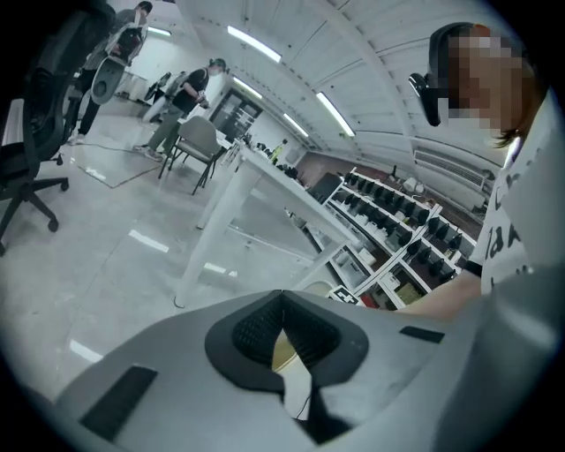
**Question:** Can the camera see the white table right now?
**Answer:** Yes.

